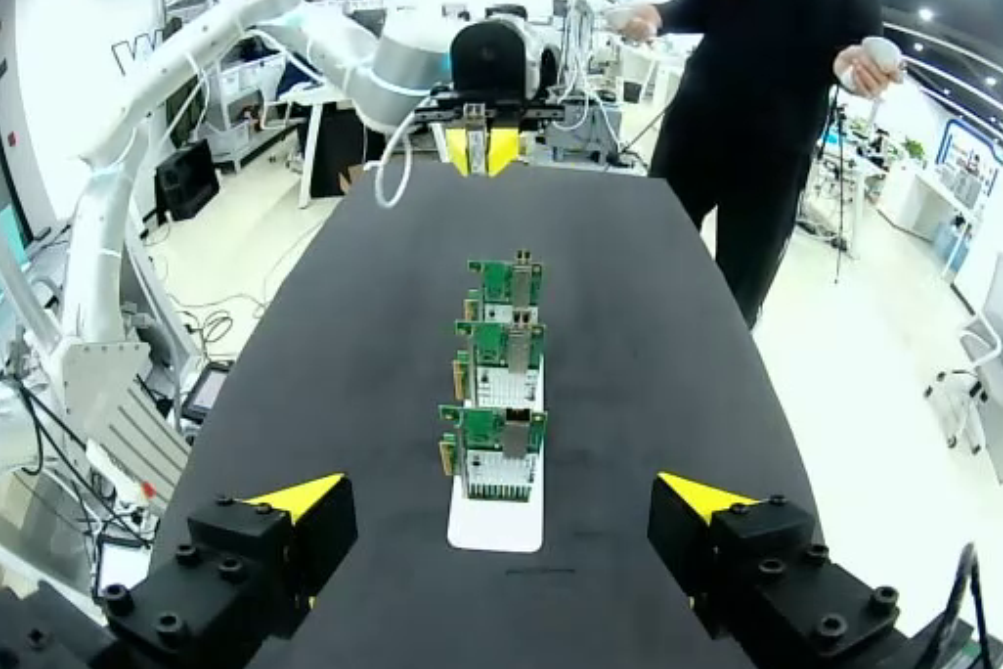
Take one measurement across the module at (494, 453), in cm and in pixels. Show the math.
True span ≈ 6.5 cm
Edges: (440, 450), (538, 456)
Apparent span = √((538 − 440)² + (456 − 450)²) = 98 px
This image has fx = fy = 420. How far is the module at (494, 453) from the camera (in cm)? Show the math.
Depth = focal length × true span / apparent span = 420 × 6.5 / 98 = 27.9 cm
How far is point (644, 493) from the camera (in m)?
0.349
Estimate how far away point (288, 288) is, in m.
0.544
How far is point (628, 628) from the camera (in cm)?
26.1
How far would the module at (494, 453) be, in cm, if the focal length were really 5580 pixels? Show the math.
Depth = focal length × true span / apparent span = 5580 × 6.5 / 98 = 370.1 cm
